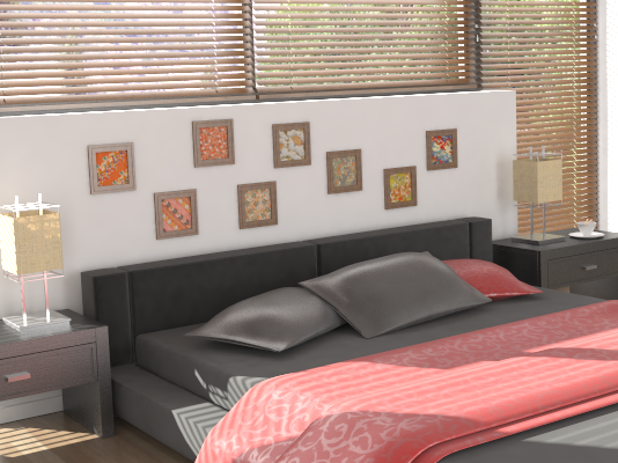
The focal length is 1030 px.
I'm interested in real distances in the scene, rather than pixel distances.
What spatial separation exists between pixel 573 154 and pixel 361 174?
182 cm

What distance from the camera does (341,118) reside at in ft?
15.9

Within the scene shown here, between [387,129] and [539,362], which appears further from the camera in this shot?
[387,129]

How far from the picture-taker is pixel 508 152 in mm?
5484

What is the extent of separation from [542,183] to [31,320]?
2.68 m

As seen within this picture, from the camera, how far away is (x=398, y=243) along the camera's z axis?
4.87 meters

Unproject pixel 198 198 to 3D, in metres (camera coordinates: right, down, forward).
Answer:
(-0.48, -0.14, 4.46)

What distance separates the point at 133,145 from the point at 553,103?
2909mm

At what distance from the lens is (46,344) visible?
144 inches

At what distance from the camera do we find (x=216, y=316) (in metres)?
3.91

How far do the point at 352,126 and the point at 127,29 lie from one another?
1150mm

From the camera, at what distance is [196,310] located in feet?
14.1

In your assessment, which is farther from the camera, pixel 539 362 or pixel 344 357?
pixel 344 357

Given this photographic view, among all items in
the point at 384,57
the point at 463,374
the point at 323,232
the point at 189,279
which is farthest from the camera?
the point at 384,57

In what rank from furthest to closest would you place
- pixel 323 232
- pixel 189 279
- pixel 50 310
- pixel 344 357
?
1. pixel 323 232
2. pixel 189 279
3. pixel 50 310
4. pixel 344 357

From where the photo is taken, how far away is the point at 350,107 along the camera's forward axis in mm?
4866

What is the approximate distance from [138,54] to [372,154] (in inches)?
48.2

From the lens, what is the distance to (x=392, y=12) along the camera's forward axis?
5.38 m

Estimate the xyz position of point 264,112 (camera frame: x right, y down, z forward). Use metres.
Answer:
(-0.20, -0.53, 4.60)

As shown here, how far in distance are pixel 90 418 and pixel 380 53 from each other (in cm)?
251

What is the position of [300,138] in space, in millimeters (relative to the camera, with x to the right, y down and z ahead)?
(-41, -430, 4722)

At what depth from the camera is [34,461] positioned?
3617mm

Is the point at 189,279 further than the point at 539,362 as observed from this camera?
Yes
